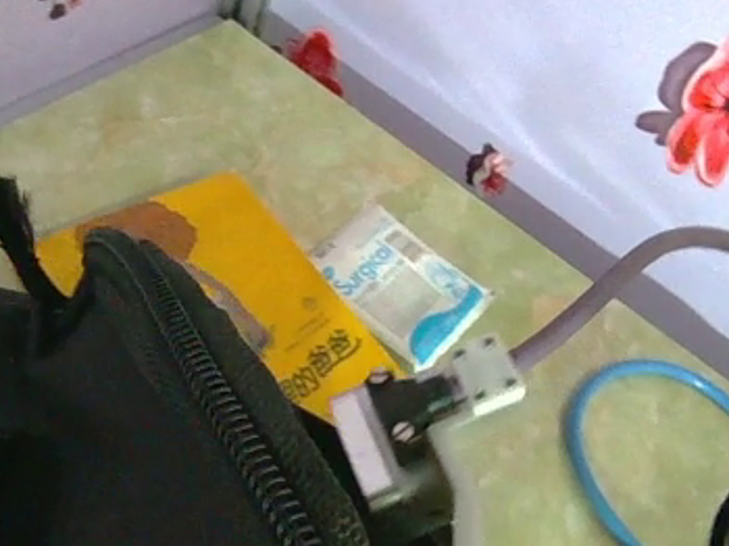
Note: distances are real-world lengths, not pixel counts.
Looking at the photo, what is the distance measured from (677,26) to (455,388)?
1.380ft

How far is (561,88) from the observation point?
616 mm

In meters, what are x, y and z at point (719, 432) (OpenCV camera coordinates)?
(0.238, 0.107, 0.548)

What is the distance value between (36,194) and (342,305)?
0.631 feet

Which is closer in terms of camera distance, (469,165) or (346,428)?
(346,428)

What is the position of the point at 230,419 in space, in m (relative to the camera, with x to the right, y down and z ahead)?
(-0.015, 0.017, 0.092)

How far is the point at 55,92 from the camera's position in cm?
55.5

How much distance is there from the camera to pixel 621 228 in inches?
25.35

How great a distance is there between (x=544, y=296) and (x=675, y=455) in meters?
0.136

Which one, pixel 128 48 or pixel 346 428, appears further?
pixel 128 48

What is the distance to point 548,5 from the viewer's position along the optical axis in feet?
1.943

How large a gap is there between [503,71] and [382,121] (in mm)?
119

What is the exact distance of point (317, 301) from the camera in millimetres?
473

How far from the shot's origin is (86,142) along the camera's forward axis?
524 mm

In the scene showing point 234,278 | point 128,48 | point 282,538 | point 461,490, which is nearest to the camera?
point 282,538

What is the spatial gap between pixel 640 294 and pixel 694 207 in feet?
0.252

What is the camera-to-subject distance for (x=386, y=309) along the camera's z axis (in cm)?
50.5

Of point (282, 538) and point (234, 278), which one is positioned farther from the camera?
point (234, 278)

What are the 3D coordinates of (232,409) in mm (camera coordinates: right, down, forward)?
(-15, 16, 93)

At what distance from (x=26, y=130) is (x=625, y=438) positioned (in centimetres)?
42.4

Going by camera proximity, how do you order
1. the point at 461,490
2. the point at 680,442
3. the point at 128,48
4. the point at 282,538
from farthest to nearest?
the point at 128,48 → the point at 680,442 → the point at 461,490 → the point at 282,538

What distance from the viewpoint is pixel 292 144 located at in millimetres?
593

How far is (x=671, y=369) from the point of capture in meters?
0.565
